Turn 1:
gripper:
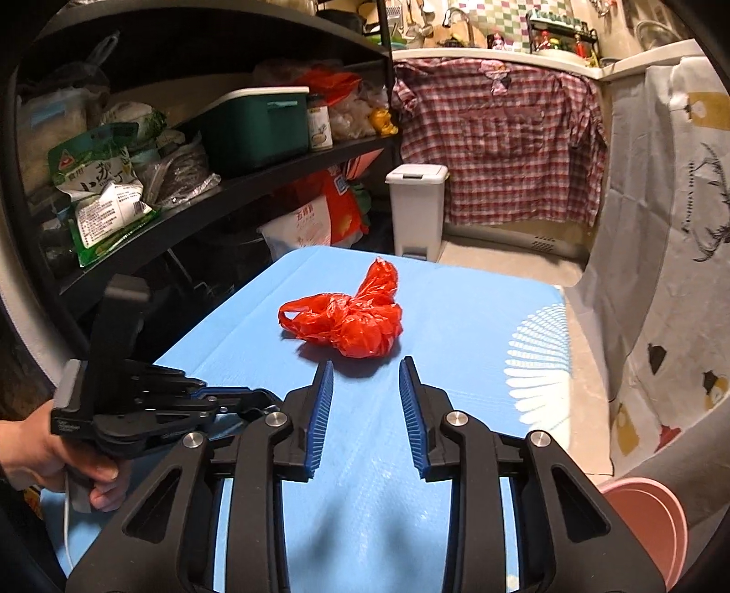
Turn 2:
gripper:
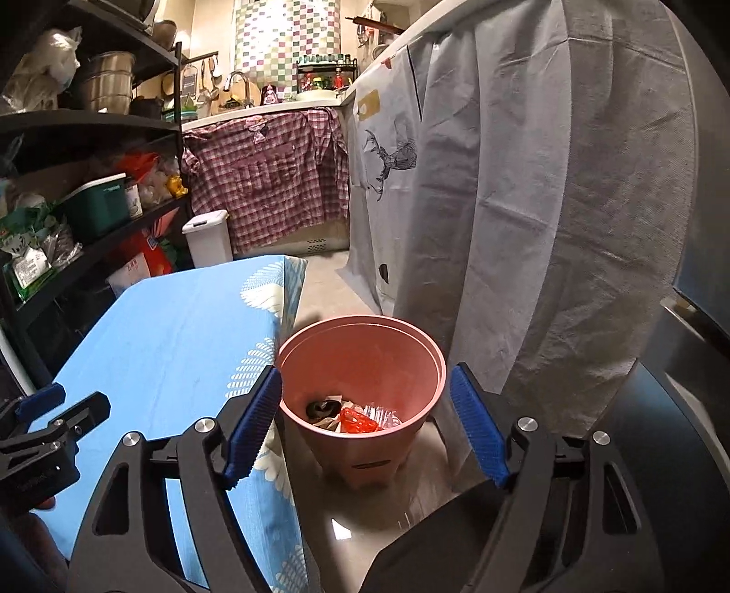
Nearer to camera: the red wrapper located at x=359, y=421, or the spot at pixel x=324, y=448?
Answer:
the spot at pixel x=324, y=448
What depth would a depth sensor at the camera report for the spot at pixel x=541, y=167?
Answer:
about 0.214 m
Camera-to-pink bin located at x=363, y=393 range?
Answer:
about 0.552 m
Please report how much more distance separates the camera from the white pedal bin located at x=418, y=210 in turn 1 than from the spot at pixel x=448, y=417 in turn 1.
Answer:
about 0.829 m
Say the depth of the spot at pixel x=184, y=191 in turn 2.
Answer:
about 1.075 m
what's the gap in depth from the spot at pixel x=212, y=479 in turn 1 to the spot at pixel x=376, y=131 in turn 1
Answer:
about 0.886 m
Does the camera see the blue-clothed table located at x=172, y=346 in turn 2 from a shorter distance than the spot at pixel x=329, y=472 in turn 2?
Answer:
yes
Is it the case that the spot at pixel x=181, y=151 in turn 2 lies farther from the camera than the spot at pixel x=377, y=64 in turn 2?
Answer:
yes
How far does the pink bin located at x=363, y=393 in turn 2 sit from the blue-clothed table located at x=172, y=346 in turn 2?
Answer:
about 0.374 m
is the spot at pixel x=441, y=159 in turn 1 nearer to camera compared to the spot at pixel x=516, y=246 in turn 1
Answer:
yes
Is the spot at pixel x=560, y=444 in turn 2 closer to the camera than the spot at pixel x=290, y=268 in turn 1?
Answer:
yes
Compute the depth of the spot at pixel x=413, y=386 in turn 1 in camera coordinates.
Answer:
about 0.100 m
